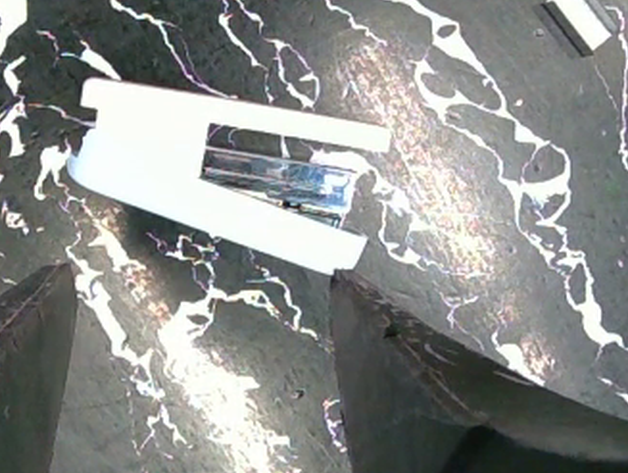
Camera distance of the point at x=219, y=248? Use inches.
Approximately 10.9 in.
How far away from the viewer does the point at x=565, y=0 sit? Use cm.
Approximately 28.0 cm.
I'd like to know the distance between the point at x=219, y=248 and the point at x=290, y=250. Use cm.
Approximately 3.7 cm.
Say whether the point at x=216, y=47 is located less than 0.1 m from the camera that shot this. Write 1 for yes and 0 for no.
0
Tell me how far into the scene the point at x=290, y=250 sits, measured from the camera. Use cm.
Approximately 25.3 cm.
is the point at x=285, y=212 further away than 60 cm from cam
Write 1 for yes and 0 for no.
0
